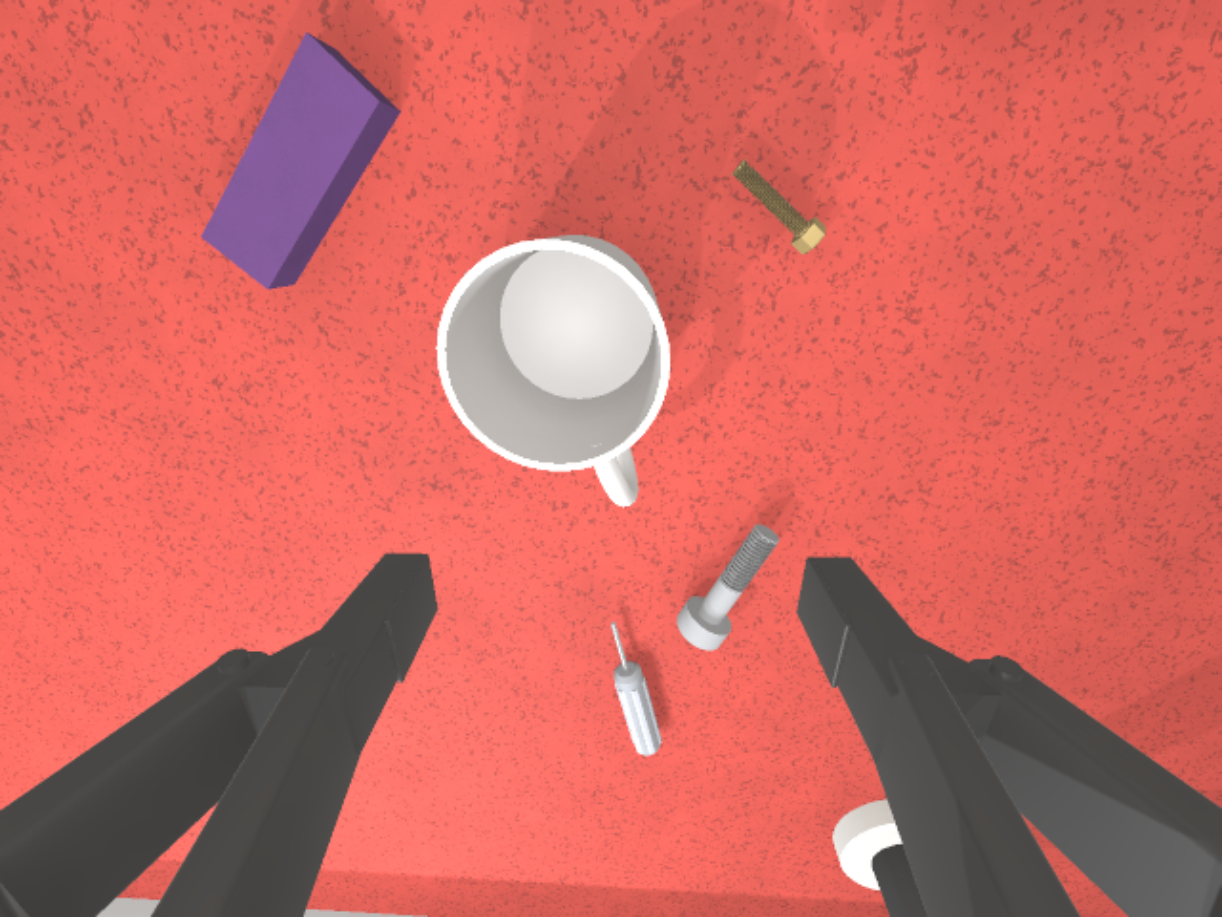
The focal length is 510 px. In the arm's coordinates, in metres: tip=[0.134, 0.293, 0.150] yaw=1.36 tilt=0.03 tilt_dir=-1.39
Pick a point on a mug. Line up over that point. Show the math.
Mug: at (558, 356)
Where the gripper would land: (625, 392)
Error right in the image ≈ -0.034 m
Error up in the image ≈ 0.020 m
Image right, in the arm's axes = (cos(yaw), sin(yaw)) = (cos(1.36), sin(1.36)) = (0.209, 0.978)
Image up, in the arm's axes = (-sin(yaw), cos(yaw)) = (-0.978, 0.209)
Move = error right · image right + error up · image up = -0.034 · (0.209, 0.978) + 0.020 · (-0.978, 0.209) = (-0.027, -0.029) m
Goal = tip + move = (0.134, 0.293) + (-0.027, -0.029) = (0.107, 0.264) m
Length of the move = √((-0.027)² + (-0.029)²) = 0.040 m
Lined up to begin with (within 0.02 m)? 0.040 ≥ 0.02, so no
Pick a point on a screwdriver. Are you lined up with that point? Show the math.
Screwdriver: at (636, 702)
Where the gripper would land: (625, 392)
Error right in the image ≈ 0.010 m
Error up in the image ≈ -0.204 m
Image right, in the arm's axes = (cos(yaw), sin(yaw)) = (cos(1.36), sin(1.36)) = (0.209, 0.978)
Image up, in the arm's axes = (-sin(yaw), cos(yaw)) = (-0.978, 0.209)
Move = error right · image right + error up · image up = 0.010 · (0.209, 0.978) + (-0.204) · (-0.978, 0.209) = (0.202, -0.033) m
Goal = tip + move = (0.134, 0.293) + (0.202, -0.033) = (0.336, 0.260) m
Length of the move = √(0.202² + (-0.033)²) = 0.205 m
Lined up (within 0.02 m)? 0.205 ≥ 0.02, so no
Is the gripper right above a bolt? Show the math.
Bolt: at (781, 209)
Where the gripper would land: (625, 392)
Error right in the image ≈ 0.067 m
Error up in the image ≈ 0.087 m
Image right, in the arm's axes = (cos(yaw), sin(yaw)) = (cos(1.36), sin(1.36)) = (0.209, 0.978)
Image up, in the arm's axes = (-sin(yaw), cos(yaw)) = (-0.978, 0.209)
Move = error right · image right + error up · image up = 0.067 · (0.209, 0.978) + 0.087 · (-0.978, 0.209) = (-0.071, 0.084) m
Goal = tip + move = (0.134, 0.293) + (-0.071, 0.084) = (0.063, 0.377) m
Length of the move = √((-0.071)² + 0.084²) = 0.110 m
Lined up (within 0.02 m)? 0.110 ≥ 0.02, so no
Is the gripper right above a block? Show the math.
Block: at (300, 165)
Where the gripper would land: (625, 392)
Error right in the image ≈ -0.136 m
Error up in the image ≈ 0.103 m
Image right, in the arm's axes = (cos(yaw), sin(yaw)) = (cos(1.36), sin(1.36)) = (0.209, 0.978)
Image up, in the arm's axes = (-sin(yaw), cos(yaw)) = (-0.978, 0.209)
Move = error right · image right + error up · image up = -0.136 · (0.209, 0.978) + 0.103 · (-0.978, 0.209) = (-0.129, -0.111) m
Goal = tip + move = (0.134, 0.293) + (-0.129, -0.111) = (0.005, 0.182) m
Length of the move = √((-0.129)² + (-0.111)²) = 0.170 m
Lined up (within 0.02 m)? 0.170 ≥ 0.02, so no
